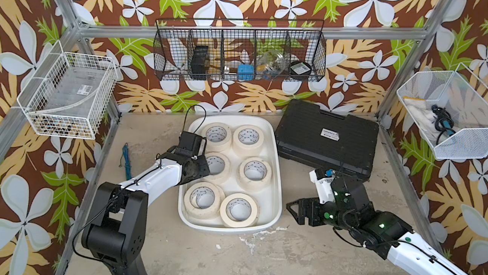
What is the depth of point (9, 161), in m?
0.671
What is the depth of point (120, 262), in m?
0.492
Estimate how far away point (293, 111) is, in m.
1.157
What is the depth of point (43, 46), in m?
0.809
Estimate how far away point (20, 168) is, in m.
0.711
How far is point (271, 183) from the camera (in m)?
0.981
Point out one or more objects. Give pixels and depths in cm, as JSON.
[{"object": "black wire basket", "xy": [195, 55], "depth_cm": 101.5}, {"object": "black box in basket", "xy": [199, 55], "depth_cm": 101.8}, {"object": "blue item in basket", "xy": [246, 72], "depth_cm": 96.9}, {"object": "white wire basket", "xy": [66, 91], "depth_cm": 80.5}]
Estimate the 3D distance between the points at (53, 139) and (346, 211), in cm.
84.0
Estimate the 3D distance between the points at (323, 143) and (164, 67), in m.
0.654
